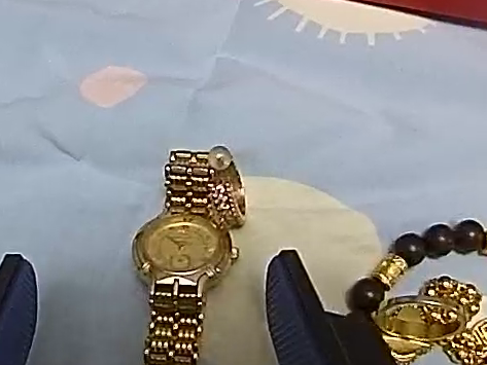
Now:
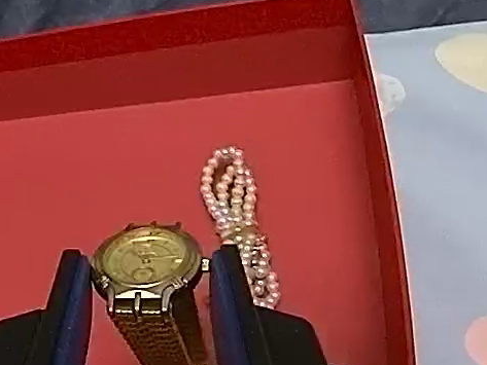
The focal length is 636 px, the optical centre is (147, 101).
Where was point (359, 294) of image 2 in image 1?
out of view
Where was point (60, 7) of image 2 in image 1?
out of view
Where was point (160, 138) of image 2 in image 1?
out of view
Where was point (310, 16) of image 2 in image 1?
out of view
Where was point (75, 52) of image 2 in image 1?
out of view
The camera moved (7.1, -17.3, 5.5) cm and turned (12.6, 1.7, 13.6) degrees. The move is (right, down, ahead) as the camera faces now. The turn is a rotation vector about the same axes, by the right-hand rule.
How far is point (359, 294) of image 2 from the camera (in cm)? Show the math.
Same point in image 1: out of view, so can't triangulate
Depth by eye ≈ 20.1 cm
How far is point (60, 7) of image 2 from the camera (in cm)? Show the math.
Same point in image 1: out of view, so can't triangulate
Depth by eye ≈ 77.5 cm
